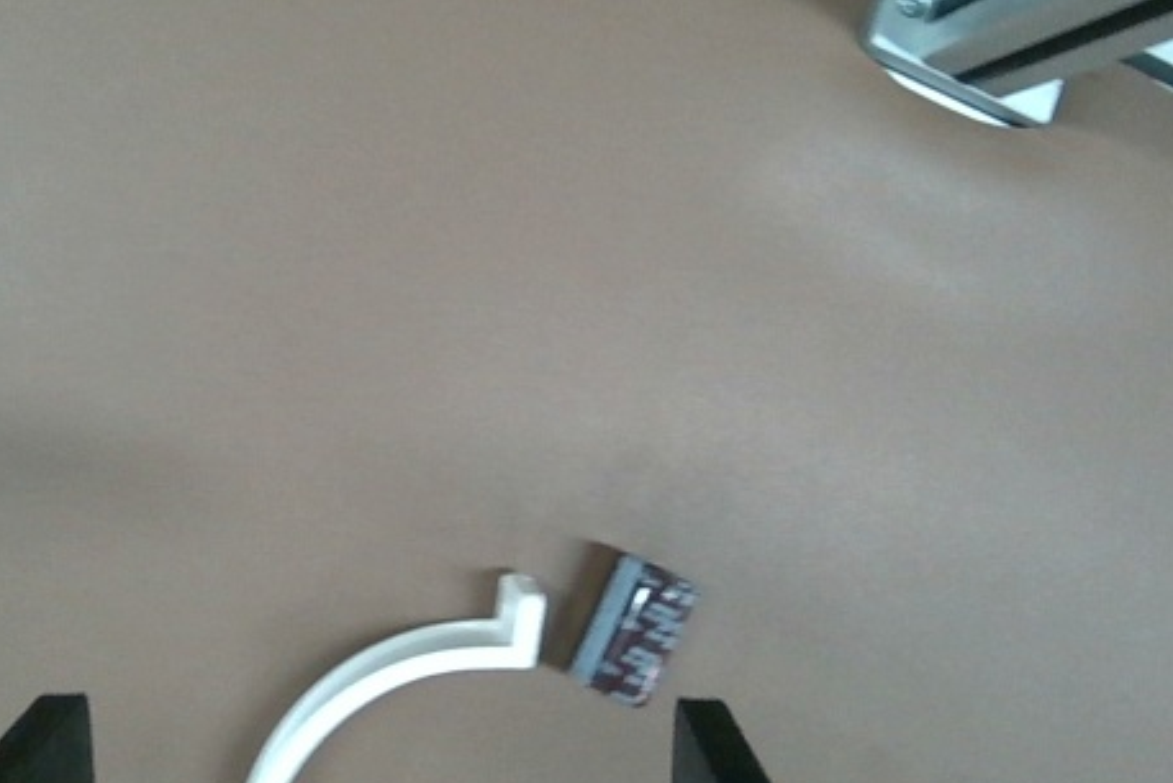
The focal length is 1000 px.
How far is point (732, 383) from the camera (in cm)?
35.9
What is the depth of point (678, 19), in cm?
35.3
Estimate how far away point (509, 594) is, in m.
0.332
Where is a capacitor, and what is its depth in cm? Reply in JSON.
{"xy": [640, 630], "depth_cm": 34.4}
